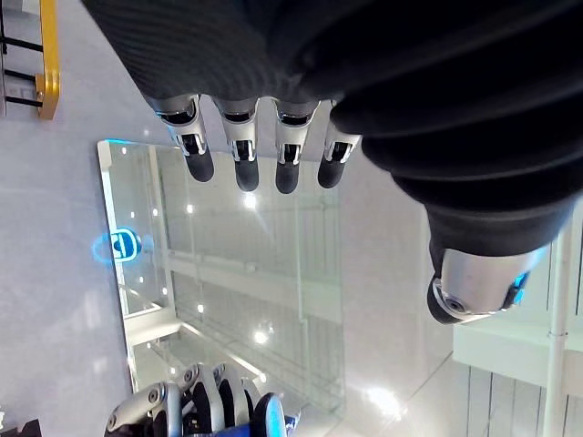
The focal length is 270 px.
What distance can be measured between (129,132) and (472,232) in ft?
1.496

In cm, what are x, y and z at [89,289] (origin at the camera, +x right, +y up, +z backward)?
(-28.5, -8.4, -38.0)

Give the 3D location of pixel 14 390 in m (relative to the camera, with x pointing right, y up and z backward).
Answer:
(-0.339, -0.193, -0.324)

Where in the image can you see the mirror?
[237, 300]

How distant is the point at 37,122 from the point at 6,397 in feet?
1.087

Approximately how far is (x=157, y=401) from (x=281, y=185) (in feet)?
0.650

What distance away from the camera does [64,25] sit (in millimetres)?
354

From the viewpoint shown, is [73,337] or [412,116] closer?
[412,116]

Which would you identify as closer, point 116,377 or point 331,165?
point 331,165

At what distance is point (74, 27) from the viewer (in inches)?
14.25

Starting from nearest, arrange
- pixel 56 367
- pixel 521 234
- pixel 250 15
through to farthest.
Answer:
pixel 250 15 < pixel 521 234 < pixel 56 367

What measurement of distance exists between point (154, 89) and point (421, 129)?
6.1cm

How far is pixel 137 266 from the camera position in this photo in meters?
0.430

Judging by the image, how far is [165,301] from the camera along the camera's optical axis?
480 mm

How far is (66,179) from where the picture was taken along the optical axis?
1.181 ft

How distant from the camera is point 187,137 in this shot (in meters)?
0.113

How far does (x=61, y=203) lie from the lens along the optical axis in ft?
1.170

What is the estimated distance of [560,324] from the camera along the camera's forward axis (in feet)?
4.013
